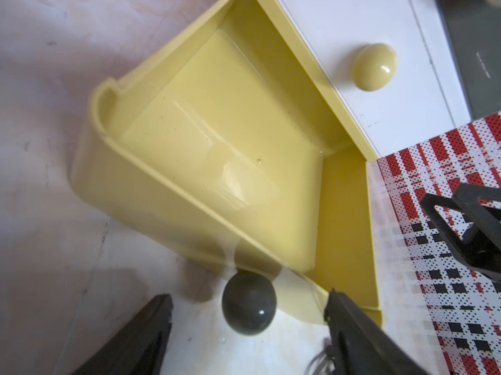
Q1. The gripper is over the yellow knob near <376, 60> and must go to the dark knob near <249, 302>. Which way across the image should it move, right or left?
A1. left

Q2. Scanning the picture left to right like English text, which would you reach first, the yellow knob near <376, 60> or the dark knob near <249, 302>?
A2. the dark knob

